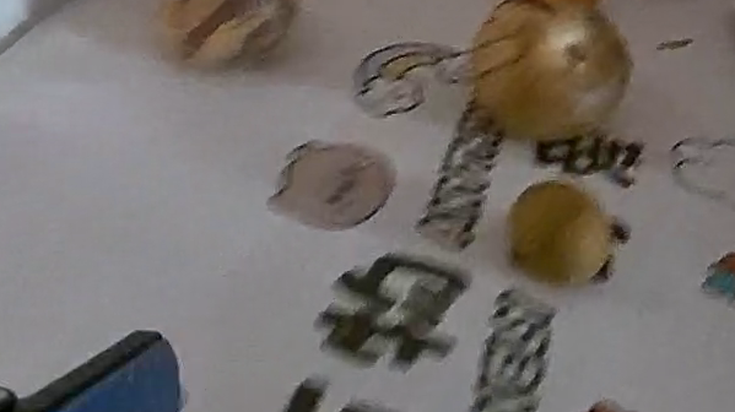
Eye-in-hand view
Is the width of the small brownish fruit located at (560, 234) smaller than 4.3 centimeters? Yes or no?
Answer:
yes
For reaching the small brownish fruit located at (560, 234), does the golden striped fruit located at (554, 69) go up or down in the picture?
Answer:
down
